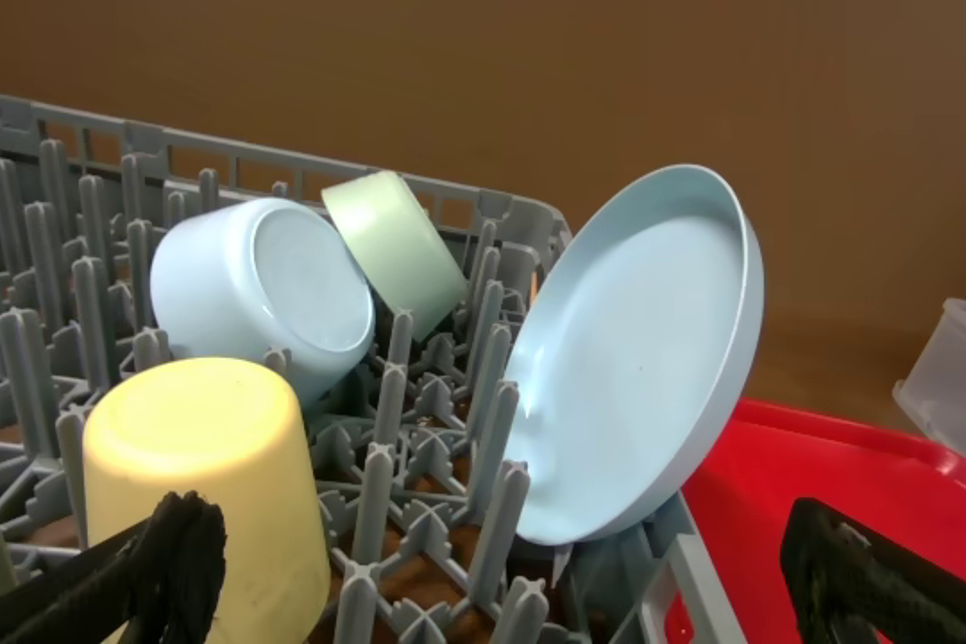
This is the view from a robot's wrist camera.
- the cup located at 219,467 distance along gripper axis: 49mm
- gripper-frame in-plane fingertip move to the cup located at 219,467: Left: 74mm; down: 29mm
